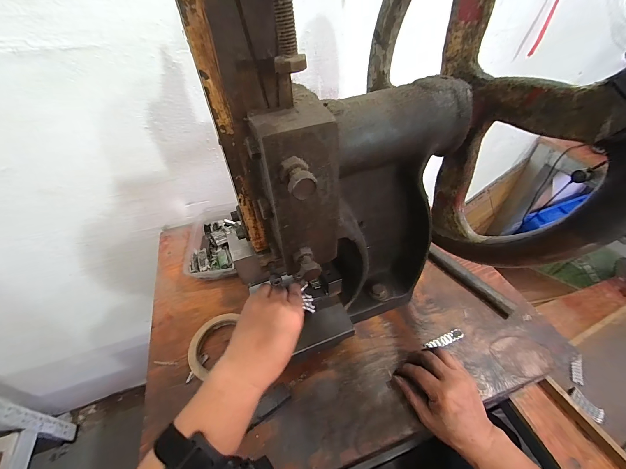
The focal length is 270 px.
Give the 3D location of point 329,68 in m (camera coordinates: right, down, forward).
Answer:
(0.031, -0.313, 0.510)

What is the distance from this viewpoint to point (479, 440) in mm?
302

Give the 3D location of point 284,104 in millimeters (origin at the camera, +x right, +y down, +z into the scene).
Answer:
(-20, -89, 185)

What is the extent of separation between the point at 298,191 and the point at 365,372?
32.5 centimetres

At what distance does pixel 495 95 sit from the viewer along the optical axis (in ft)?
0.844

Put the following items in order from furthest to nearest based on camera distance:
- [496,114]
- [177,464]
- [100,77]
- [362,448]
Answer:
[100,77] → [362,448] → [496,114] → [177,464]

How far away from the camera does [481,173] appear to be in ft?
3.278

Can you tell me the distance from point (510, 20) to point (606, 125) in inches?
23.02

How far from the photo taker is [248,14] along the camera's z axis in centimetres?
15.1

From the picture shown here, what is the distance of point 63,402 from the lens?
0.830m

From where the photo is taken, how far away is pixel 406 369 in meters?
0.356

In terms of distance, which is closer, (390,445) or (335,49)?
(390,445)

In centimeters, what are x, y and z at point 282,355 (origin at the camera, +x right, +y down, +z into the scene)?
(-3.0, 12.1, 27.1)

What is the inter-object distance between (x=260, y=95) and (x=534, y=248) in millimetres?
282

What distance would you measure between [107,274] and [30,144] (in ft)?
1.074

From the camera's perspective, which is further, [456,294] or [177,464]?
[456,294]

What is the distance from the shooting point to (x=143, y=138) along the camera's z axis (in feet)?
1.557

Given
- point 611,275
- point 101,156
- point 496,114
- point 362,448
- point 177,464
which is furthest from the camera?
point 611,275

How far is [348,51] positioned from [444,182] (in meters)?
0.328

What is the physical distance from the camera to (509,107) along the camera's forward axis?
0.248 meters

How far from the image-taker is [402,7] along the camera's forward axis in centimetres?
33.7

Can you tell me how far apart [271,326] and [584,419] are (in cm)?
64.2

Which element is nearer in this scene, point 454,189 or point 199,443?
point 199,443
